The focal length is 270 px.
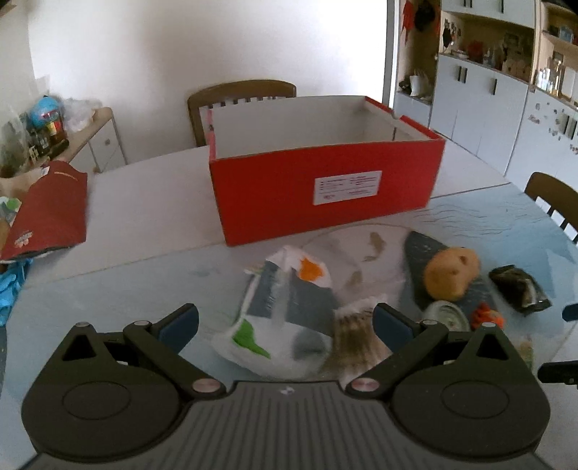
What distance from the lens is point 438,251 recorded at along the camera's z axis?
268mm

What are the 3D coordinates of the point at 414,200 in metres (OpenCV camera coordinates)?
(0.159, -0.051, 0.309)

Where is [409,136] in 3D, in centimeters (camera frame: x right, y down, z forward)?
(16.3, -13.9, 31.3)

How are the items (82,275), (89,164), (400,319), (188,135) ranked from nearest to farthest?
(400,319), (82,275), (89,164), (188,135)

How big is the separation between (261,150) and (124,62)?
80.0 centimetres

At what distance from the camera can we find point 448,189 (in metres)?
0.360

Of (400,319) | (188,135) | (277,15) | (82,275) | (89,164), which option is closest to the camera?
(400,319)

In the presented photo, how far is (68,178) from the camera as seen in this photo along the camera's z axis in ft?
1.154

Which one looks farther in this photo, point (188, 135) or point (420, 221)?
point (188, 135)

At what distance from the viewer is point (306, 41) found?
846 mm

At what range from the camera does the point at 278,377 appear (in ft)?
0.525

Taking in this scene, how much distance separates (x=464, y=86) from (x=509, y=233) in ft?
6.735

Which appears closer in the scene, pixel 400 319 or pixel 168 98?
pixel 400 319

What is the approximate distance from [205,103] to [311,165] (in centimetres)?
87.5

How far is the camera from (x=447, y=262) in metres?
0.201

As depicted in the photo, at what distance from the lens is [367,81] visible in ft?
3.317

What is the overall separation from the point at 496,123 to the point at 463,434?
2193mm

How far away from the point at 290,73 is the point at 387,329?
1.076 metres

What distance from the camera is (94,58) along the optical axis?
626 mm

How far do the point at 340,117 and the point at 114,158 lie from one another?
84.2cm

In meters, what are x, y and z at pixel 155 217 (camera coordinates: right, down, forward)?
(-0.174, -0.032, 0.328)

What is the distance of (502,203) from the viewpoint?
0.338m

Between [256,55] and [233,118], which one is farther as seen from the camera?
[256,55]
